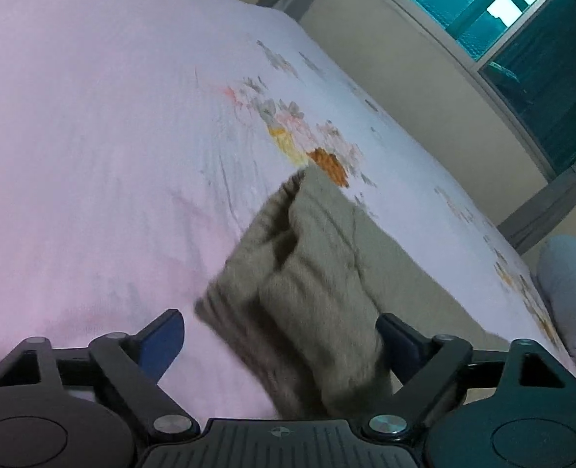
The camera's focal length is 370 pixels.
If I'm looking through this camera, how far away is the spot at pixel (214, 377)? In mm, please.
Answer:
132
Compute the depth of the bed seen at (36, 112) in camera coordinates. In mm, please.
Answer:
148
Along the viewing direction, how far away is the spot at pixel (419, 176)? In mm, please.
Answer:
741
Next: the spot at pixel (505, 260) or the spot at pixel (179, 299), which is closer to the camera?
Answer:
spot at pixel (179, 299)
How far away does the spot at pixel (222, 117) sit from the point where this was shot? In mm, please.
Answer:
295
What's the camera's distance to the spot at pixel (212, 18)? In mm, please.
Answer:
499
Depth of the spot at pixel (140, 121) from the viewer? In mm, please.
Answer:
209
